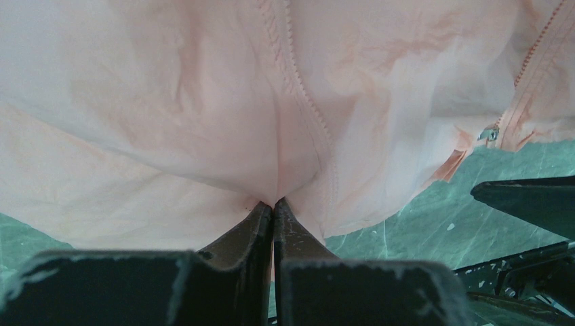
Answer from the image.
### So how far away from us is the point at [548, 124] in this picture in millimeters?
263 millimeters

### Now determine: the point at [300, 17] or the point at [371, 208], which is farther from the camera?
the point at [371, 208]

### How far away from the viewer does the point at [481, 175] sit in millimeters?
323 millimeters

### Please report the distance between the lens and the point at [506, 242]. (Unit: millimeters)
383 millimeters

### Camera distance of the point at [373, 137] in millimeters?
215 millimeters

### Report the depth value at the point at [557, 159]. (Unit: millimeters)
346 millimeters

### If I drew a straight line from the point at [481, 175] to the point at [548, 124], how long would it be in millimeters?
80 millimeters

### how far is it the point at [557, 159] to the point at [300, 17]
(Unit: millimeters)
368 millimeters

